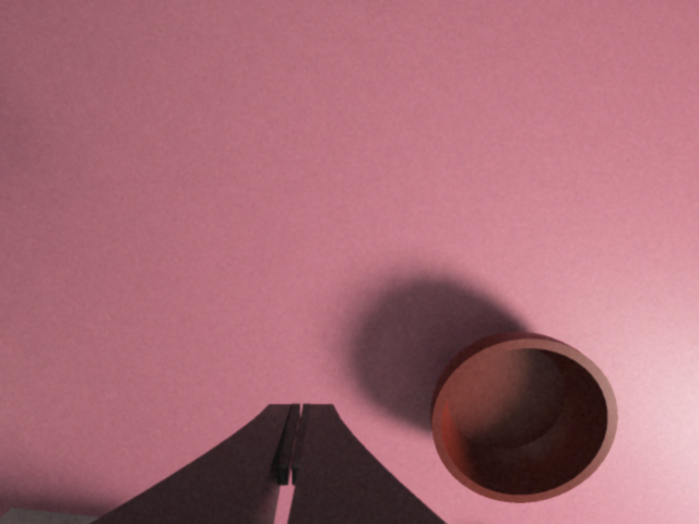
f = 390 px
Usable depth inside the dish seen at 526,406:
21 millimetres
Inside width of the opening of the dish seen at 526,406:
68 millimetres
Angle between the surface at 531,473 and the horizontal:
75°
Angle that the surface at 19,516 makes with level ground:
90°
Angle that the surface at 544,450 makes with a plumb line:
30°
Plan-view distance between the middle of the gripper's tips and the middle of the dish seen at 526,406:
92 millimetres
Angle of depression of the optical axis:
79°
